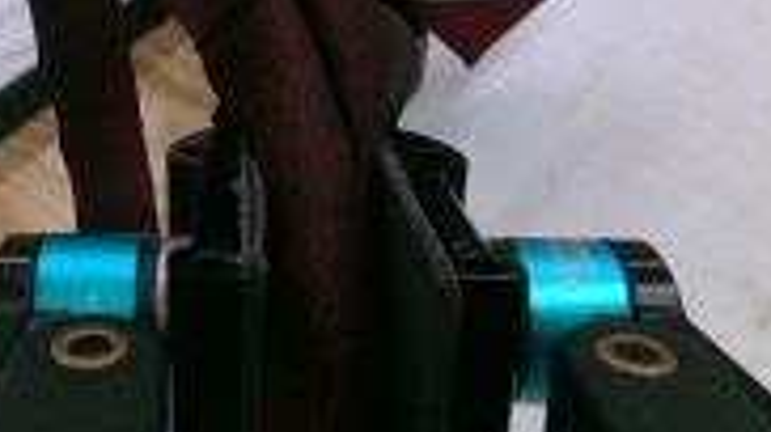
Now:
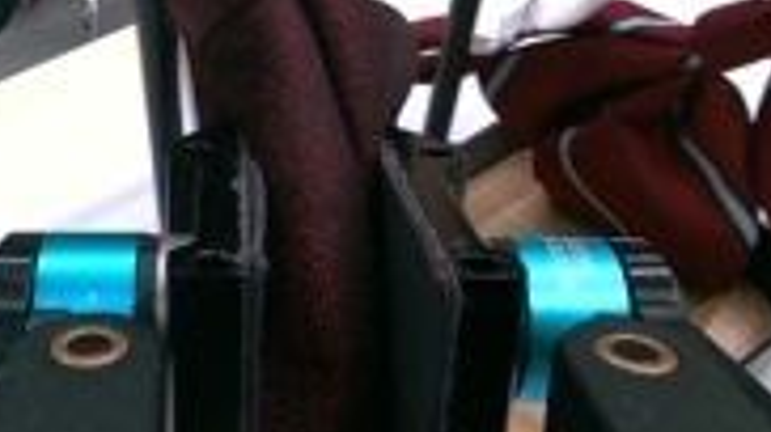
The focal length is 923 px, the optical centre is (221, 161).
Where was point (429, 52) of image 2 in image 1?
out of view
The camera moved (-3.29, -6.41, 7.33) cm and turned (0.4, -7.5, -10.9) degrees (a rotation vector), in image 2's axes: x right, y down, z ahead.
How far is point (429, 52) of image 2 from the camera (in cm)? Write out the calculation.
In image 1: out of view, so can't triangulate
Estimated depth ≈ 26.4 cm
